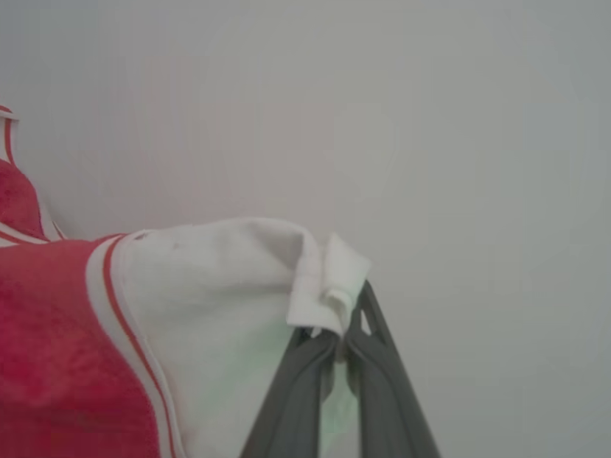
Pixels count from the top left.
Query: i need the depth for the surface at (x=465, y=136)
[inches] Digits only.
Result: 10.4
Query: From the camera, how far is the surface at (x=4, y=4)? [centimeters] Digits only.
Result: 32.7
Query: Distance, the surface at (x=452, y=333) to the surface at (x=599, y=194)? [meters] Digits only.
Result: 0.156
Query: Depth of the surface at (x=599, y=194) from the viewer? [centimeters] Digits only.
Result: 25.2
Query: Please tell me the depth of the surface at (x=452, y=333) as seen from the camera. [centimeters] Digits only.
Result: 30.2
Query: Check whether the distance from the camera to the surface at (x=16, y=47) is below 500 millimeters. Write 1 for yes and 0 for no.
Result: 1
